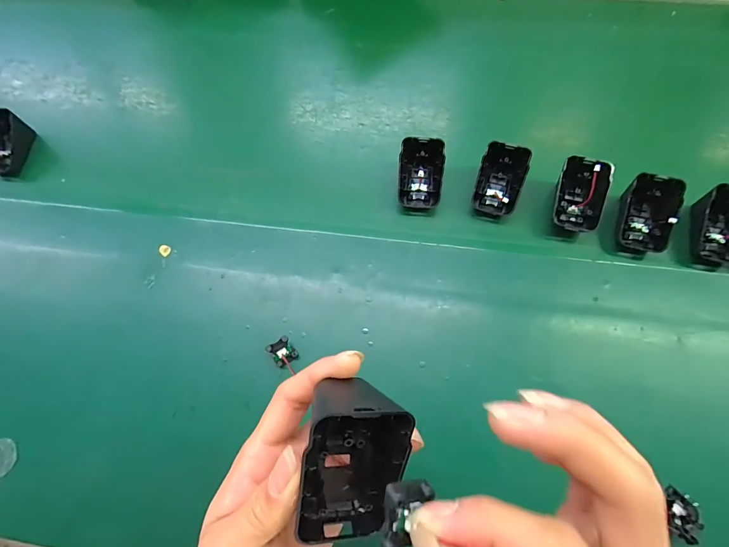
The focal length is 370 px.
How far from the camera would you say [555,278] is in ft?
1.148

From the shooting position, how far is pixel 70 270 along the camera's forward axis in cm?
37.1

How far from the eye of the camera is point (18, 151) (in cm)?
42.1

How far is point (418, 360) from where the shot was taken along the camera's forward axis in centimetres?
32.9

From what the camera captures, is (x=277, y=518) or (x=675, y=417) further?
(x=675, y=417)

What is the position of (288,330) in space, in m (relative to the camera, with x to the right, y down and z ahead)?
(-0.070, 0.053, 0.344)

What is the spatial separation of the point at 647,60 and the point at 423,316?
0.787 metres

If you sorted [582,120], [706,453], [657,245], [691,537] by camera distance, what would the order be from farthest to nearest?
[582,120] > [657,245] > [706,453] > [691,537]

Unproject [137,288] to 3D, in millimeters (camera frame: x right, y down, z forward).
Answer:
(-221, 15, 365)

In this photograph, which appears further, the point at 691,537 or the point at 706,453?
the point at 706,453

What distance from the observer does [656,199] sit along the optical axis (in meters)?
0.358

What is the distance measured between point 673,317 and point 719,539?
17.8 cm

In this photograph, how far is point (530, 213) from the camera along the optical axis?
1.265 ft

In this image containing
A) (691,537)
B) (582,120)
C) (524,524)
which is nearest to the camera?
(524,524)

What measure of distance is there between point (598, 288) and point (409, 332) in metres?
0.183

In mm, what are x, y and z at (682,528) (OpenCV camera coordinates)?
(227, 182, 266)

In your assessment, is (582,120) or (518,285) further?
(582,120)

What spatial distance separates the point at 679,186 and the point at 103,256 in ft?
1.830

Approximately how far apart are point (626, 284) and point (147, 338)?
0.456m

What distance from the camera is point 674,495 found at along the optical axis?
27.3 centimetres

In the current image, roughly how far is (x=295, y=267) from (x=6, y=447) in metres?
0.289

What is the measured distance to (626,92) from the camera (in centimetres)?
78.8

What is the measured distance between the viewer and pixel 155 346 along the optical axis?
350 millimetres
